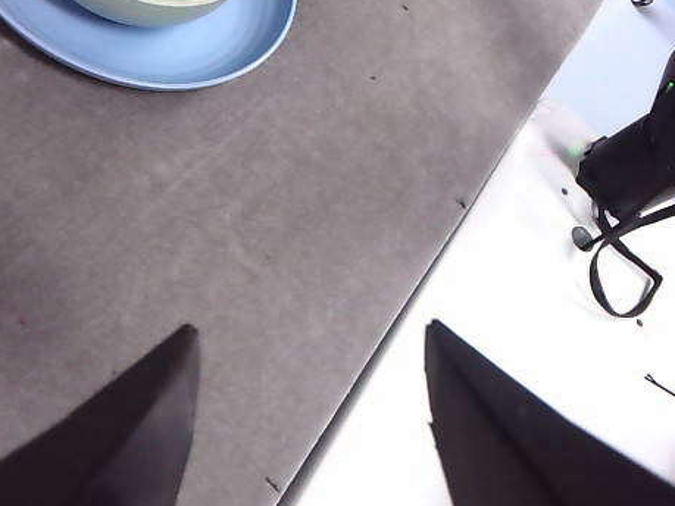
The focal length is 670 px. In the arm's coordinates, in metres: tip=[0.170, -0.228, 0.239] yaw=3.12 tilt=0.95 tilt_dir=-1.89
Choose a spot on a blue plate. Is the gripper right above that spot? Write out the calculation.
Blue plate: at (212, 49)
Going straight down, the gripper lands at: (129, 483)
Gap right in the picture ~ 0.013 m
Gap up in the picture ~ 0.241 m
Picture right, in the arm's axes = (cos(yaw), sin(yaw)) = (cos(3.12), sin(3.12)) = (-1.000, 0.022)
Picture up, in the arm's axes = (-sin(yaw), cos(yaw)) = (-0.022, -1.000)
Move = gap right * picture right + gap up * picture up = 0.013 * (-1.000, 0.022) + 0.241 * (-0.022, -1.000) = (-0.018, -0.241) m
Target = tip + move = (0.170, -0.228) + (-0.018, -0.241) = (0.152, -0.469) m
Distance to move = sqrt((-0.018)**2 + (-0.241)**2) = 0.242 m
Lined up (within 0.02 m)? 0.242 >= 0.02, so no
